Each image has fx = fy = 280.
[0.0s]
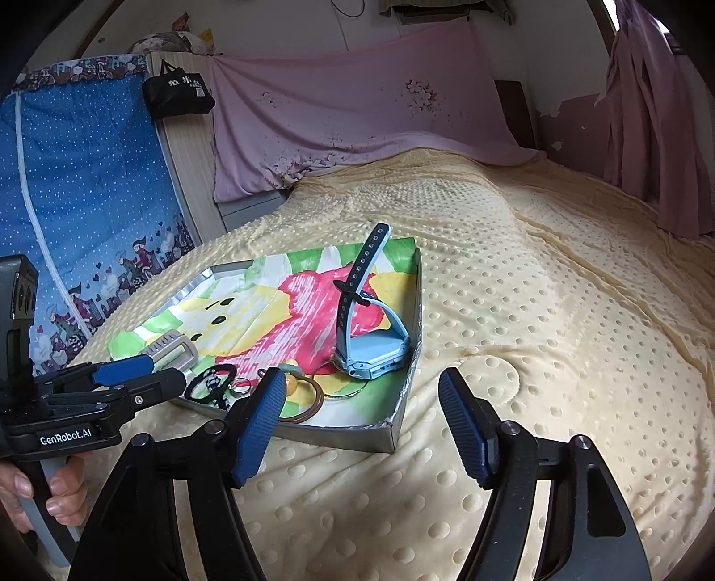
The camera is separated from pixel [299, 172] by 123.6 cm.
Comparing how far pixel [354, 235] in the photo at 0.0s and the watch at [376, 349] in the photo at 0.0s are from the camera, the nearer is the watch at [376, 349] in the photo at 0.0s.
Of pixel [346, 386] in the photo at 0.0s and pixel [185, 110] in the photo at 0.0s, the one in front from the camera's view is pixel [346, 386] in the photo at 0.0s.
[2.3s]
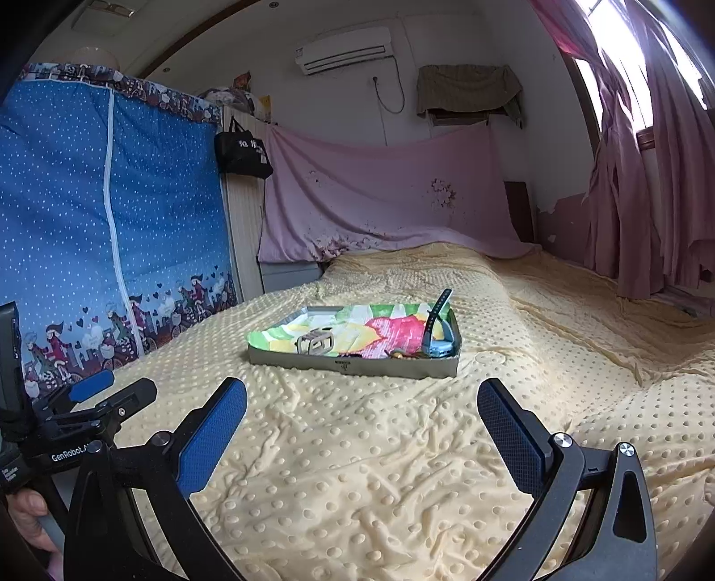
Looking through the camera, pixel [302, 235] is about 163.9 cm away.
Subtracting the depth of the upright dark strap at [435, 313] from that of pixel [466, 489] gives -23.2 cm.
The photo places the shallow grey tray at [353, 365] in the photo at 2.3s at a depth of 38.2 cm.
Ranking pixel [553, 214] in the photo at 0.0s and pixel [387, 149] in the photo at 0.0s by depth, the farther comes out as pixel [387, 149] in the photo at 0.0s.
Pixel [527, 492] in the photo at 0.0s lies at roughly 4.0 cm from the camera.
